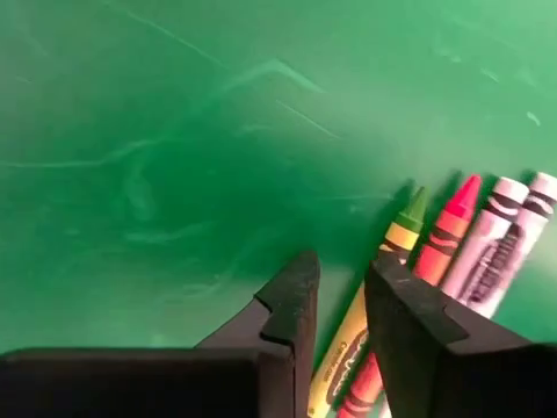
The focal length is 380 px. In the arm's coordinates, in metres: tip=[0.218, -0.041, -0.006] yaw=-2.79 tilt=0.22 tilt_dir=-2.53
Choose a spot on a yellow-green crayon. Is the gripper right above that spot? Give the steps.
Yellow-green crayon: at (400, 233)
Going straight down, the gripper lands at: (341, 261)
Error right in the picture ≈ 0.018 m
Error up in the picture ≈ 0.008 m
Picture right, in the arm's axes = (cos(yaw), sin(yaw)) = (cos(-2.79), sin(-2.79)) = (-0.939, -0.344)
Picture up, in the arm's axes = (-sin(yaw), cos(yaw)) = (0.344, -0.939)
Move = error right × picture right + error up × picture up = 0.018 × (-0.939, -0.344) + 0.008 × (0.344, -0.939) = (-0.014, -0.014) m
New position = tip + move = (0.218, -0.041) + (-0.014, -0.014) = (0.204, -0.055) m
Distance to move = √((-0.014)² + (-0.014)²) = 0.01980 m
Lined up (within 0.02 m)? 0.01980 < 0.02, so yes
